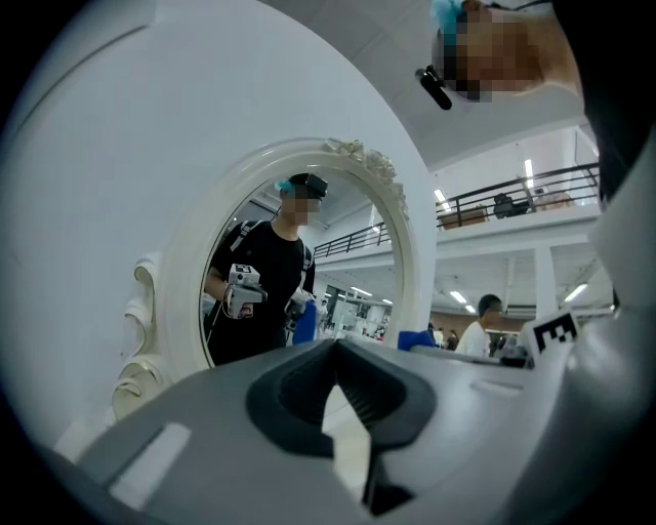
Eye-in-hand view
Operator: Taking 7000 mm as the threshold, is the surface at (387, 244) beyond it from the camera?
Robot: no
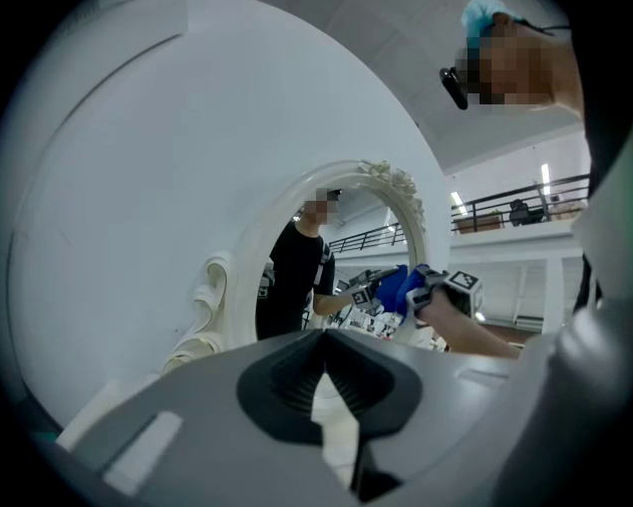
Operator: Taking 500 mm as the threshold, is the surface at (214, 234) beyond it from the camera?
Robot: no
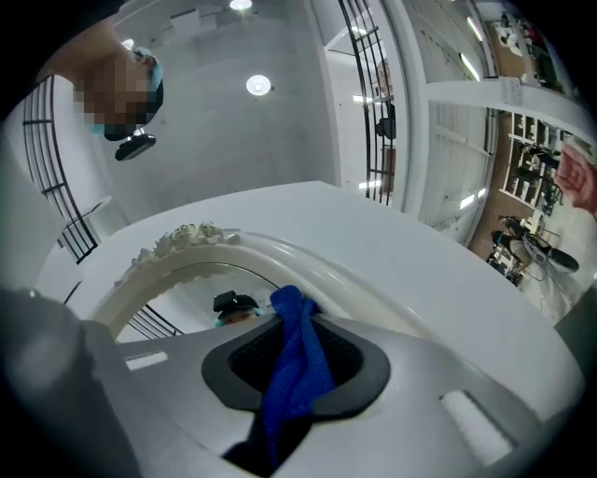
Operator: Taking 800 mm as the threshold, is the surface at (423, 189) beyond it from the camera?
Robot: yes
